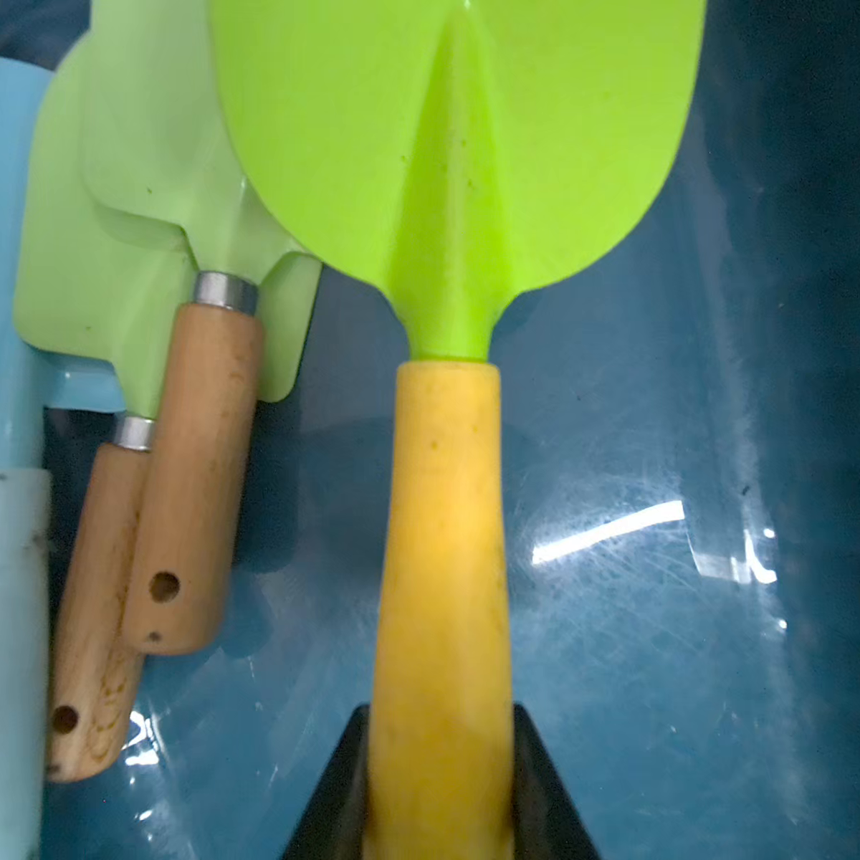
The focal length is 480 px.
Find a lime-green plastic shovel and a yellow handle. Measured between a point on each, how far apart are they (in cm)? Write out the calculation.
Lime-green plastic shovel: at (450, 188), depth ≈ 7.3 cm
Yellow handle: at (443, 522), depth ≈ 7.1 cm
Gap in the image plane ≈ 4.7 cm
Depth gap = 7.3 - 7.1 = 0.2 cm
Distance = sqrt(gap in the image plane^2 + depth gap^2) = sqrt(4.7^2 + 0.2^2) = 4.7 cm
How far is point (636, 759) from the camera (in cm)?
15.0
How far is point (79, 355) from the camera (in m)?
0.126
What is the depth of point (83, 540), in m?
0.122
